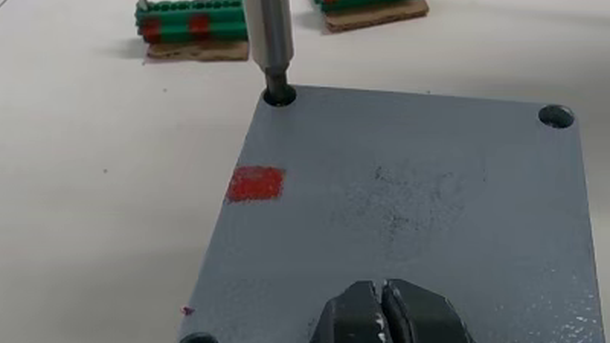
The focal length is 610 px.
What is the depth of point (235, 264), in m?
0.107
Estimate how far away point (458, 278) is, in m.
0.104
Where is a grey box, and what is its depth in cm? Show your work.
Position in the image: (450, 194)
Edges: (196, 286), (595, 273)
Size in the image = √((595 − 196)² + (286 − 273)²) = 399 px
Actual size ≈ 6.9 cm
Distance = focal length × actual size / size in the image = 610 × 6.9 / 399 = 10.5 cm
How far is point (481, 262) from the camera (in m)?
0.106
